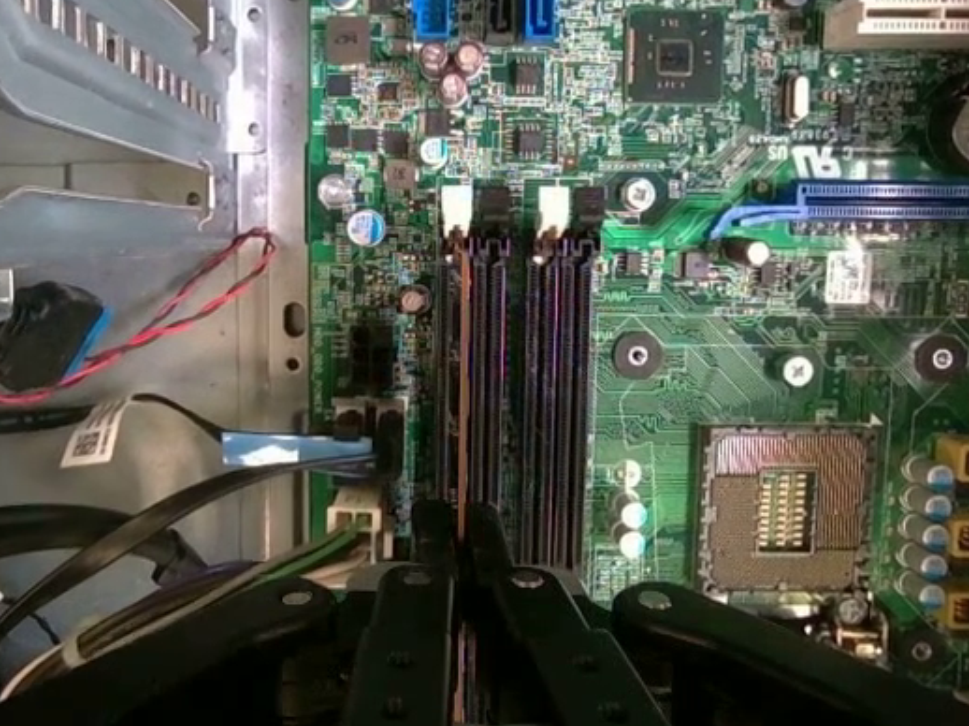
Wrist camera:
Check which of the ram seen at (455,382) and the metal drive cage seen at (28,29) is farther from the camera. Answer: the ram
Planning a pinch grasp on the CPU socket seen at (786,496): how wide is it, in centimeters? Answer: 4.1 cm
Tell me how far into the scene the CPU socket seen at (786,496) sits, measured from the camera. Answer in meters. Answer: 0.183 m
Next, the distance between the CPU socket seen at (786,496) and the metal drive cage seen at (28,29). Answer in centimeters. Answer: 18.8 cm
